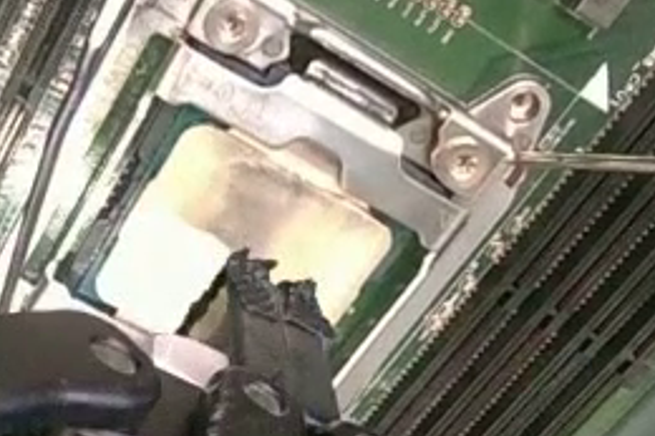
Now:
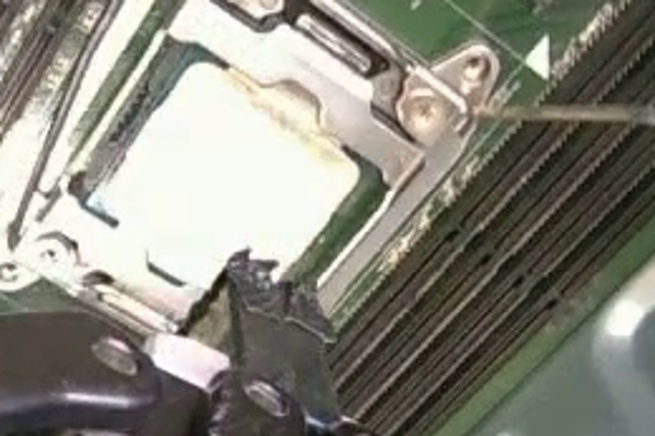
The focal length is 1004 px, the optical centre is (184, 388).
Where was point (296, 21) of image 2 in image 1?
[306, 69]
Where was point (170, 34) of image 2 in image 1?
[158, 94]
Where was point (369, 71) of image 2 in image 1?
[395, 121]
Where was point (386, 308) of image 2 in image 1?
[433, 381]
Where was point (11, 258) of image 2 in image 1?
out of view
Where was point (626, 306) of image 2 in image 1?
out of view
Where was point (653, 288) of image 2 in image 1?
out of view
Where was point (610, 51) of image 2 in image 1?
out of view
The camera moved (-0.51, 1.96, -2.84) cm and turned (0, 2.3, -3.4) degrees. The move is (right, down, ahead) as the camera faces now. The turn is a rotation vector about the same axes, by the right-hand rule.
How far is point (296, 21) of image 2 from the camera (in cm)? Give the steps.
Same point in image 1: (306, 69)
Lens distortion: small
With the camera's turn undone = (306, 69) rotated by (0, -2.3, 3.4) degrees = (284, 77)
Shift in y = 77 - 21 = 56 px
Pixels from centre = 77 - 388 = -311 px
Depth = (focal length * move down - pixels from centre * move ahead) / shift = (1004 * 1.96 - (-311) * (-2.84)) / 56 = (1967.84 - 883.24) / 56 = 1084.6 / 56 = 19.4 cm
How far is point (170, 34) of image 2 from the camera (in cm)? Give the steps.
Same point in image 1: (158, 94)
Lens distortion: small
With the camera's turn undone = (158, 94) rotated by (0, -2.3, 3.4) degrees = (135, 91)
Shift in y = 91 - 34 = 57 px
Pixels from centre = 91 - 388 = -297 px
Depth = (focal length * move down - pixels from centre * move ahead) / shift = (1004 * 1.96 - (-297) * (-2.84)) / 57 = (1967.84 - 843.48) / 57 = 1124.36 / 57 = 19.7 cm
